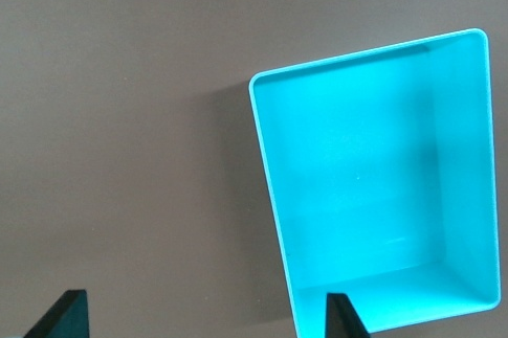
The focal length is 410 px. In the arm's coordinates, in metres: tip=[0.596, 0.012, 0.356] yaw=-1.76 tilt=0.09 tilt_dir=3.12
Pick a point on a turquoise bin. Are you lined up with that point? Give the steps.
Turquoise bin: at (359, 174)
Spot straight below the gripper: (221, 144)
Gap right in the picture ≈ 0.180 m
Gap up in the picture ≈ -0.042 m
Picture right, in the arm's axes = (cos(yaw), sin(yaw)) = (cos(-1.76), sin(-1.76)) = (-0.188, -0.982)
Picture up, in the arm's axes = (-sin(yaw), cos(yaw)) = (0.982, -0.188)
Move = gap right × picture right + gap up × picture up = 0.180 × (-0.188, -0.982) + (-0.042) × (0.982, -0.188) = (-0.075, -0.169) m
Target = tip + move = (0.596, 0.012) + (-0.075, -0.169) = (0.521, -0.157) m
Distance to move = √((-0.075)² + (-0.169)²) = 0.185 m
Lined up (within 0.02 m)? 0.185 ≥ 0.02, so no
